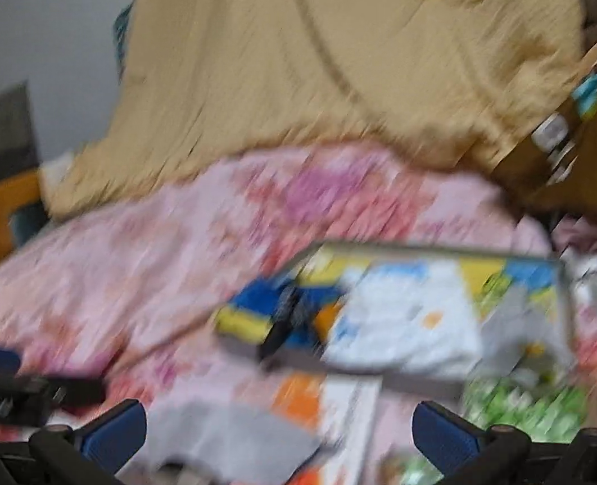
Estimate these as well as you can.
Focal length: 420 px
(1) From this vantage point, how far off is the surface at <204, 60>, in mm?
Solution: Approximately 937 mm.
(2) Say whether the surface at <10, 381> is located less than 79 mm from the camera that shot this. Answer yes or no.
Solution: No
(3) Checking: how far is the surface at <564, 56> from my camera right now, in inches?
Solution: The surface at <564, 56> sits about 21.8 in away.
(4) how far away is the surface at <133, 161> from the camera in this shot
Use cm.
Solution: Somewhere near 85.8 cm.
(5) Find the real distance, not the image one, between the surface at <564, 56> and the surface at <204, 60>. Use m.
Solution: Approximately 0.778 m.
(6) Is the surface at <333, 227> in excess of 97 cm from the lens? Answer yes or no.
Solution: No
